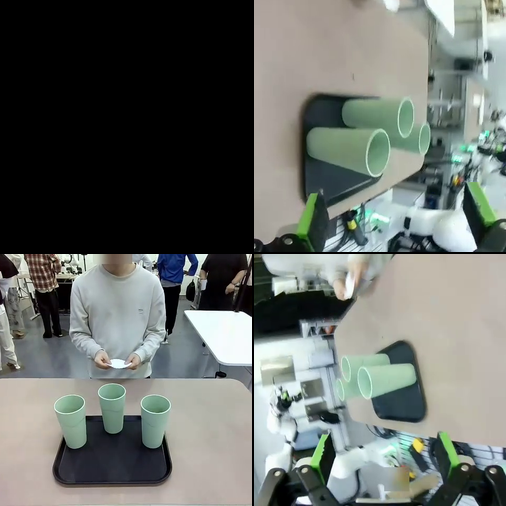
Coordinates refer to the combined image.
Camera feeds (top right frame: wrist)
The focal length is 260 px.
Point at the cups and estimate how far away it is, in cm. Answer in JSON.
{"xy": [372, 135], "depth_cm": 44.7}
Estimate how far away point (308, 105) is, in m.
0.519
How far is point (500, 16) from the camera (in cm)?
435.4
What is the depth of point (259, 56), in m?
0.406
